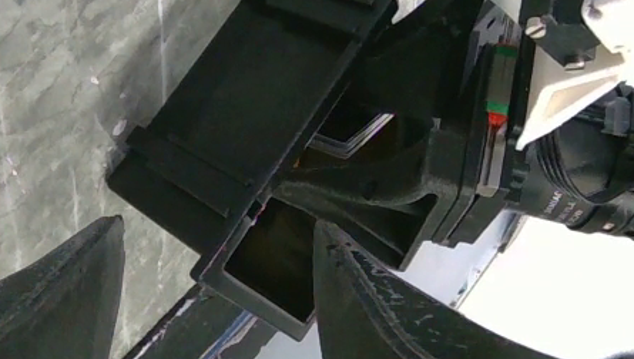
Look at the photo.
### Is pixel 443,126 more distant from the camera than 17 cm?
Yes.

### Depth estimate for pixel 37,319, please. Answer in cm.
8.4 cm.

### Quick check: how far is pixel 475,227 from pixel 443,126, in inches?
1.7 in.

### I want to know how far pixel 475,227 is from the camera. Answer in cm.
25.5 cm.

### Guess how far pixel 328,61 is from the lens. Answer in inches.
10.3 in.

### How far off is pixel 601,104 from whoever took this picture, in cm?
23.7 cm.

